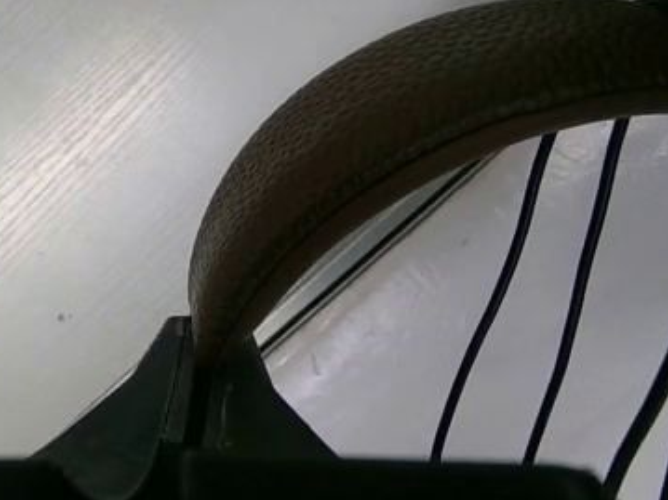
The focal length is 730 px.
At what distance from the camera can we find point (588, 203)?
1.268ft

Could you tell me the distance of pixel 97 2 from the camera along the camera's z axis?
1.103 ft

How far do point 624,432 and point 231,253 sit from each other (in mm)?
369

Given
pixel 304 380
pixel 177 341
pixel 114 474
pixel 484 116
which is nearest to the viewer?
pixel 114 474

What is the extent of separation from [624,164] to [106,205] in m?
0.260

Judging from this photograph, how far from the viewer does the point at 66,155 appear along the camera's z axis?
350 millimetres

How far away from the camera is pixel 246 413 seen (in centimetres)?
9.4

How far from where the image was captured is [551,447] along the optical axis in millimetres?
415

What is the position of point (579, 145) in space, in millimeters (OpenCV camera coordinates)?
(121, -52, 380)

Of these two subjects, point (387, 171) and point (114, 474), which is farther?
point (387, 171)

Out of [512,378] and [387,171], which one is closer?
[387,171]

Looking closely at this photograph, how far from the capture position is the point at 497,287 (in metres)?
0.387

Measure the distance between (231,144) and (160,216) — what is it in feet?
0.168

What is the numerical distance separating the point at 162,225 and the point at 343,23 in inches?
5.23

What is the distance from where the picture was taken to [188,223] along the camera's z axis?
0.365 metres

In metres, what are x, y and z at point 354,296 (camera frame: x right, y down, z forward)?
(0.010, 0.024, 0.380)

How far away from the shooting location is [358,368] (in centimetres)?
38.9

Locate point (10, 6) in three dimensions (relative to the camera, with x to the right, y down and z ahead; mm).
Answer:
(-153, -116, 331)

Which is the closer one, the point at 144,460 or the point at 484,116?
the point at 144,460

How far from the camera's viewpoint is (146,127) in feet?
1.155

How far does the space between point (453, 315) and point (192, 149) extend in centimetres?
15.8

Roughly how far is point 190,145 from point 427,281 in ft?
0.454

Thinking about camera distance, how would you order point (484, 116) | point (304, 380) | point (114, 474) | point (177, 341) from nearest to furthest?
point (114, 474) < point (484, 116) < point (177, 341) < point (304, 380)
